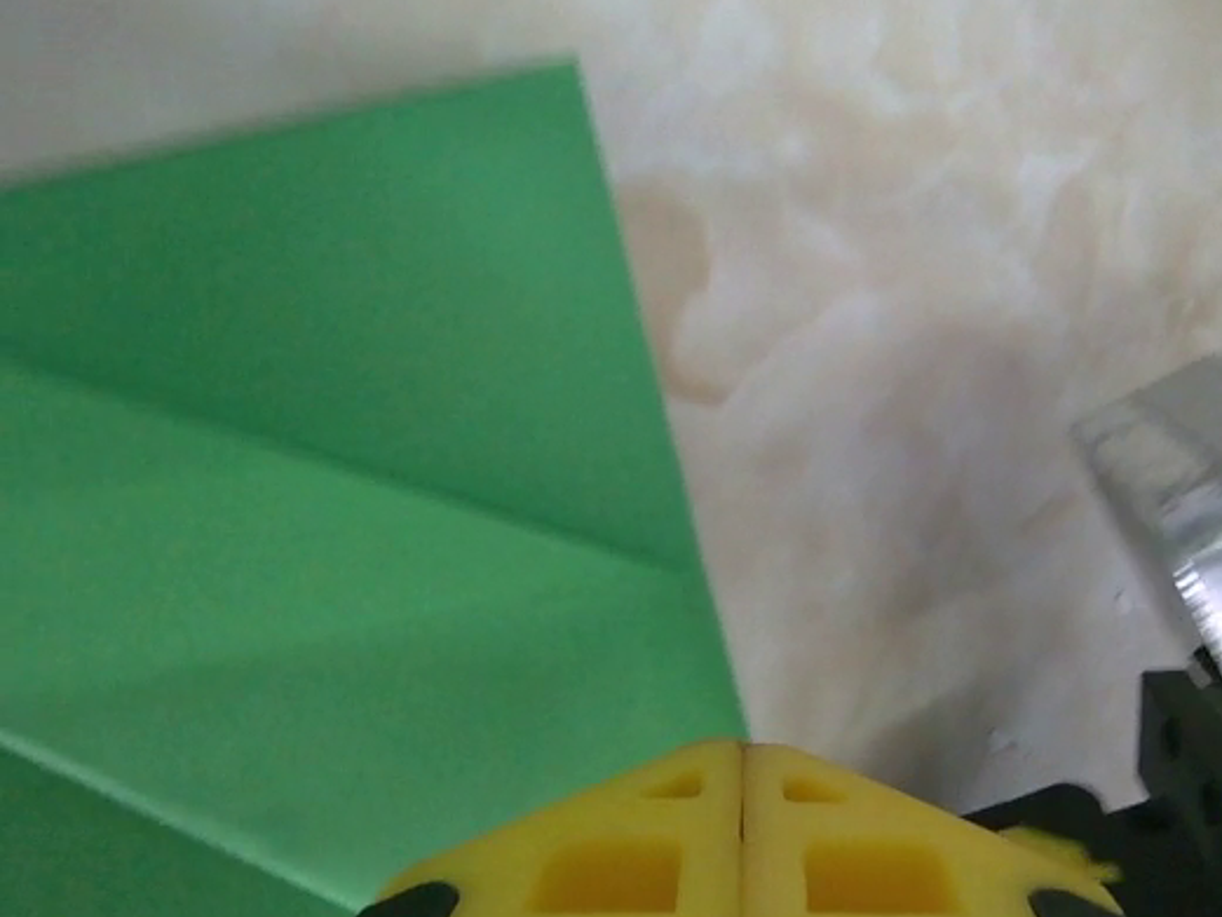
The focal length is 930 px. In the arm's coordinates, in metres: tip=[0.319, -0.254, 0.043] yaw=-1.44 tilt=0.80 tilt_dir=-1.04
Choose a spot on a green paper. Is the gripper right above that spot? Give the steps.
Green paper: pixel (352, 575)
Going straight down, the gripper lands at: (590, 704)
Offset right in the image ≈ -0.027 m
Offset up in the image ≈ 0.022 m
Image right, in the arm's axes = (cos(yaw), sin(yaw)) = (cos(-1.44), sin(-1.44)) = (0.130, -0.991)
Image up, in the arm's axes = (-sin(yaw), cos(yaw)) = (0.991, 0.130)
Move = offset right × image right + offset up × image up = -0.027 × (0.130, -0.991) + 0.022 × (0.991, 0.130) = (0.018, 0.030) m
Target = tip + move = (0.319, -0.254) + (0.018, 0.030) = (0.337, -0.224) m
Distance to move = √(0.018² + 0.030²) = 0.035 m
Lined up (within 0.02 m)? 0.035 ≥ 0.02, so no
